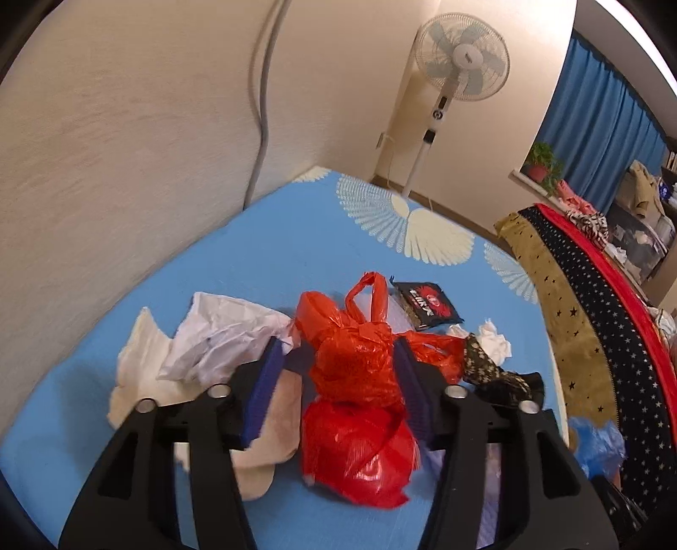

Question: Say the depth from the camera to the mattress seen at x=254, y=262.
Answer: 24.5 cm

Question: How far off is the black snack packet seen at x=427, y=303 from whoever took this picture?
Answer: 26.4 cm

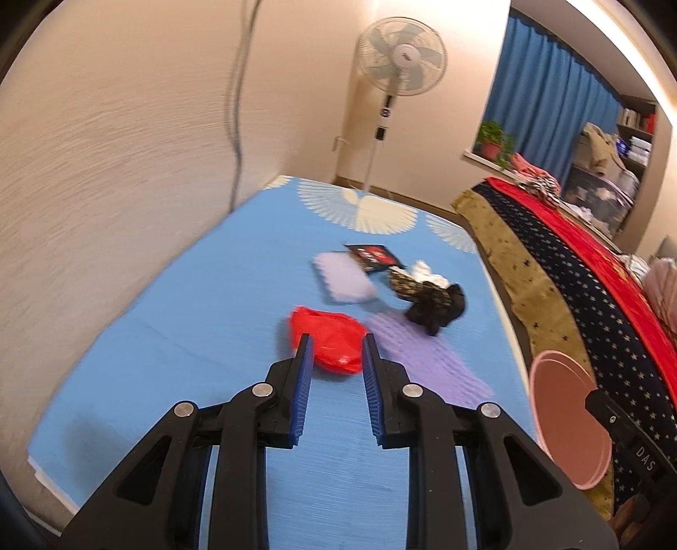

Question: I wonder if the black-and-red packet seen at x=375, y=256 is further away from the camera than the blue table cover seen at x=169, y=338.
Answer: yes

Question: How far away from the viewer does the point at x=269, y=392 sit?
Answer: 7.5 cm

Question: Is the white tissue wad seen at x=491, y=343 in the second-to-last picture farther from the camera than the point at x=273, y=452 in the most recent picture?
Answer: yes

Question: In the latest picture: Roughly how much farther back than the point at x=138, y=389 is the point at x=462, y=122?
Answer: 109.7 cm

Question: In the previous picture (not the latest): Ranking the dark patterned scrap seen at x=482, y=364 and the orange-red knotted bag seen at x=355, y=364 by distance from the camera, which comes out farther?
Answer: the dark patterned scrap

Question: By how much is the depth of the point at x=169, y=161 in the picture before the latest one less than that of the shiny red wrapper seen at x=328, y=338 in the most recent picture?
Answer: 6.4 cm

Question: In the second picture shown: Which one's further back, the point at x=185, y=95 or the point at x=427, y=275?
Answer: the point at x=427, y=275

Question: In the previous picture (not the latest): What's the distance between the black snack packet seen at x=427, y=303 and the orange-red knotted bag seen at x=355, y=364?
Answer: 15.4 cm

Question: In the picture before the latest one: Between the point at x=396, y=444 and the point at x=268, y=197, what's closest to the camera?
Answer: the point at x=396, y=444

